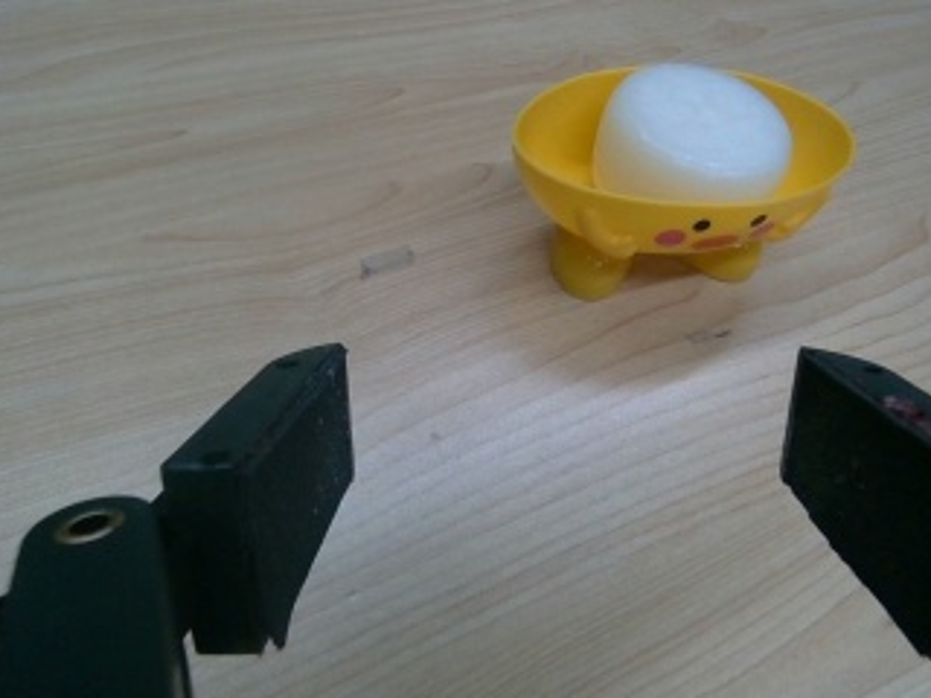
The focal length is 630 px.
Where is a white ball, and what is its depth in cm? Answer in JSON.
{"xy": [693, 138], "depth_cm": 20.2}
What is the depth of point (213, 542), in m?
0.07
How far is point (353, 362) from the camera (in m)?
0.21
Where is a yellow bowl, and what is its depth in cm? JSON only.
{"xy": [615, 225], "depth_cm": 20.4}
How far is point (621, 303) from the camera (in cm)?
24.4
